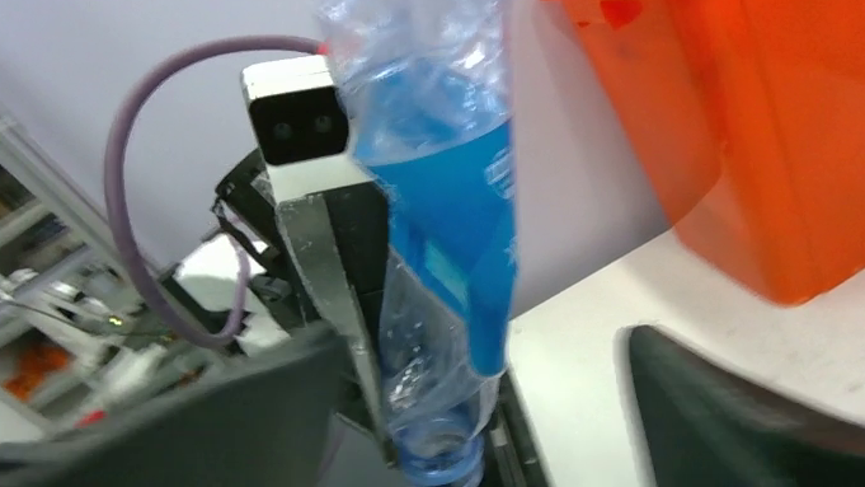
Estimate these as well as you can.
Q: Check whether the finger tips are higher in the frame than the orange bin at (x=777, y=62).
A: no
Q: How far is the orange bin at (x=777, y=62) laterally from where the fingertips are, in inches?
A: right by 9.0
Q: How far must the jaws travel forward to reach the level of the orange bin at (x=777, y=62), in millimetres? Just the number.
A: 318
